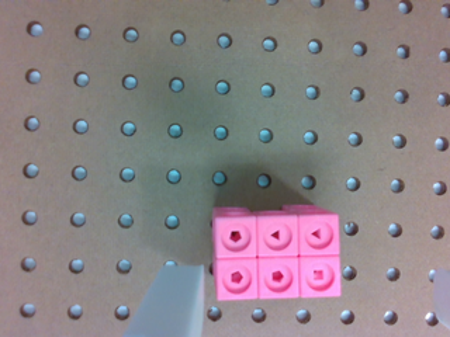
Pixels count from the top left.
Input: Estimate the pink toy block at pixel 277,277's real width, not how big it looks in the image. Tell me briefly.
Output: Close to 1.8 centimetres.
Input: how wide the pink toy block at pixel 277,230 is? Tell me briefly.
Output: Probably around 1.9 centimetres.
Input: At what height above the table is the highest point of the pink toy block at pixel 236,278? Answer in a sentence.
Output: It reaches 4.1 centimetres.
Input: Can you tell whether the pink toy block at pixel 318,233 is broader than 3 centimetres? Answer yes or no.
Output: no
